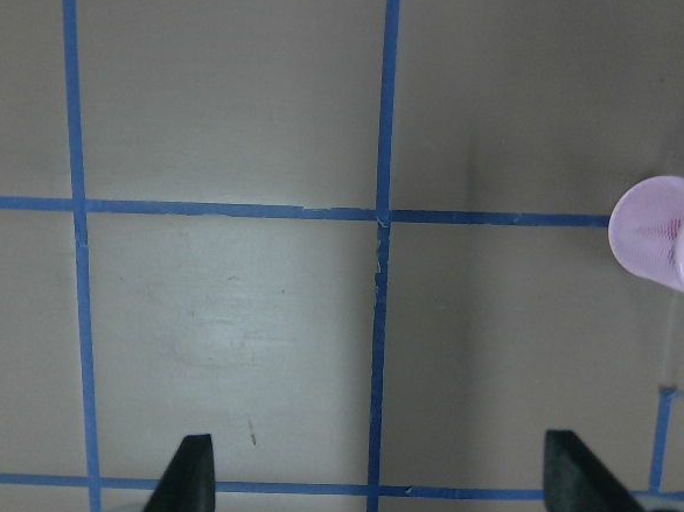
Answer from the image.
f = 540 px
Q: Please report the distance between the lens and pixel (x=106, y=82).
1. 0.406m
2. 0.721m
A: 1. 0.406m
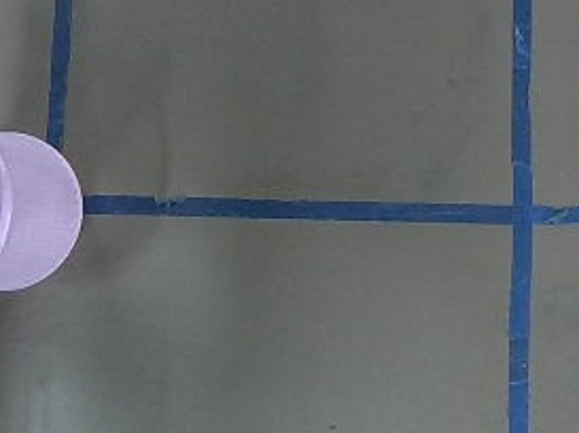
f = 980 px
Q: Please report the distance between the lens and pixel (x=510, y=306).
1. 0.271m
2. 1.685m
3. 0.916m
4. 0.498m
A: 4. 0.498m
